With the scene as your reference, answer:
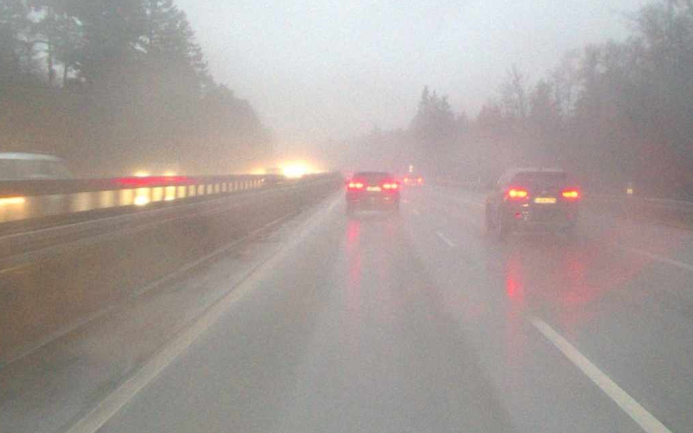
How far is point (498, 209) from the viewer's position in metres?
24.3

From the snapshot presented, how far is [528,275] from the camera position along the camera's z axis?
24146mm

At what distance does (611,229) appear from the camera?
24.2 meters

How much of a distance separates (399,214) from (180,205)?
14907mm

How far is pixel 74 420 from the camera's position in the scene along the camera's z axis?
670 centimetres

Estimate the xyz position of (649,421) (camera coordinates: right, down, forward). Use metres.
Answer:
(1.89, 1.21, 6.79)

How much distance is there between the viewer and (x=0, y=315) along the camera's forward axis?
905 cm

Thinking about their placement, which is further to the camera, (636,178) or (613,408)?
(636,178)

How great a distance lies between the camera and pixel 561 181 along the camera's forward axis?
2423 centimetres

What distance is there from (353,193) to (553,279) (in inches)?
515

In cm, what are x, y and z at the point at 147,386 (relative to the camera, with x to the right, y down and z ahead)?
(-142, 116, 800)

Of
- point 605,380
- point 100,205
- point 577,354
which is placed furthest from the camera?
point 100,205

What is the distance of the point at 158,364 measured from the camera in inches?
350

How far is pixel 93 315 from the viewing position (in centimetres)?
1097

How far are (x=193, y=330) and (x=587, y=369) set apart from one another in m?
4.01

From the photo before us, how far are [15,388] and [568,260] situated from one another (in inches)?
709

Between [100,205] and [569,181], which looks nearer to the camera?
[100,205]

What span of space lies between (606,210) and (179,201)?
30.7 ft

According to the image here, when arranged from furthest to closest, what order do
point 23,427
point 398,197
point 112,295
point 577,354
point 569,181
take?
point 398,197, point 569,181, point 112,295, point 577,354, point 23,427

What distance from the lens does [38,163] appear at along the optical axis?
23.5 meters

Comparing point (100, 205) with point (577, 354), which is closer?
point (577, 354)

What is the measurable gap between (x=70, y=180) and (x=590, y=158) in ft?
36.8

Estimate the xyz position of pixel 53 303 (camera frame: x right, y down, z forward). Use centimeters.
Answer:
(-275, 77, 1055)
